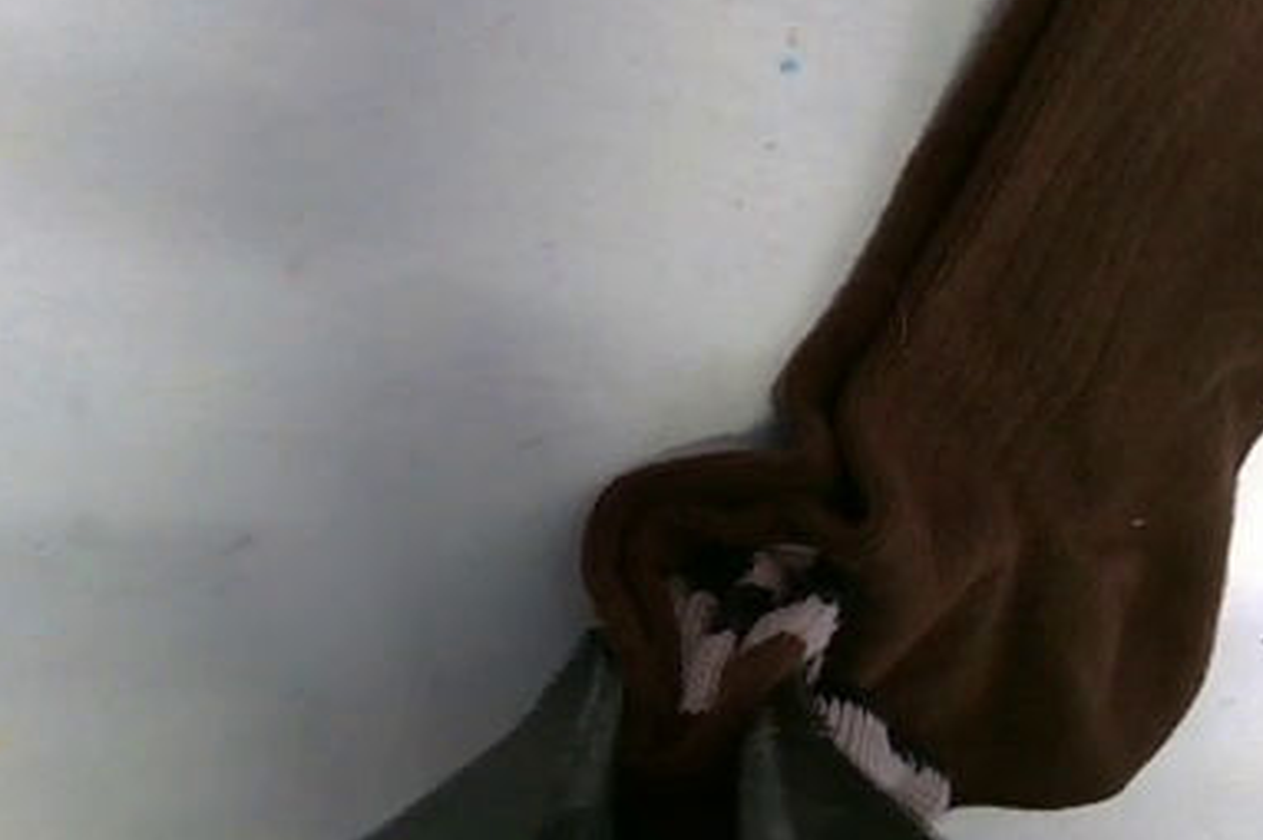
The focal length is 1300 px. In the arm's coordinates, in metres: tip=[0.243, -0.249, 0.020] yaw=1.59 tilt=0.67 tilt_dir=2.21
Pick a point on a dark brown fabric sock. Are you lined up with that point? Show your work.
Dark brown fabric sock: pixel (1096, 289)
Where the gripper would land if lowered straight down: (646, 613)
Error right in the picture ≈ 0.061 m
Error up in the picture ≈ 0.033 m
Picture right, in the arm's axes = (cos(yaw), sin(yaw)) = (cos(1.59), sin(1.59)) = (-0.019, 1.000)
Picture up, in the arm's axes = (-sin(yaw), cos(yaw)) = (-1.000, -0.019)
Move = error right * picture right + error up * picture up = 0.061 * (-0.019, 1.000) + 0.033 * (-1.000, -0.019) = (-0.034, 0.060) m
Target = tip + move = (0.243, -0.249) + (-0.034, 0.060) = (0.209, -0.189) m
Distance to move = sqrt((-0.034)^2 + 0.060^2) = 0.069 m
Lined up (within 0.02 m)? 0.069 >= 0.02, so no
